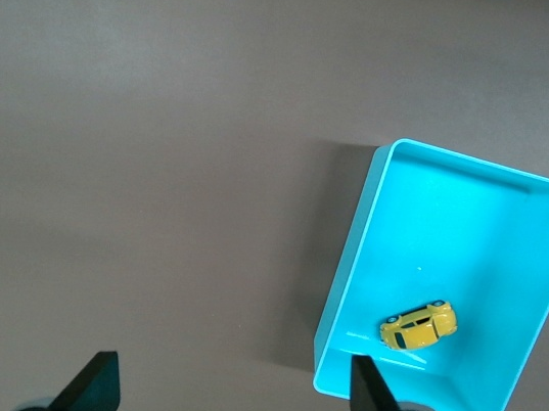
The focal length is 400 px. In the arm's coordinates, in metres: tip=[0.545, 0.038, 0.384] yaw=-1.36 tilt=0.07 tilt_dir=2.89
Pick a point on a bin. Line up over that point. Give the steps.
Bin: pixel (349, 264)
Going straight down, the gripper lands at: (262, 213)
Gap right in the image ≈ 0.103 m
Gap up in the image ≈ -0.046 m
Image right, in the arm's axes = (cos(yaw), sin(yaw)) = (cos(-1.36), sin(-1.36)) = (0.209, -0.978)
Image up, in the arm's axes = (-sin(yaw), cos(yaw)) = (0.978, 0.209)
Move = gap right × image right + gap up × image up = 0.103 × (0.209, -0.978) + (-0.046) × (0.978, 0.209) = (-0.023, -0.110) m
Target = tip + move = (0.545, 0.038) + (-0.023, -0.110) = (0.522, -0.072) m
Distance to move = √((-0.023)² + (-0.110)²) = 0.112 m
Lined up before the move (within 0.02 m)? 0.112 ≥ 0.02, so no
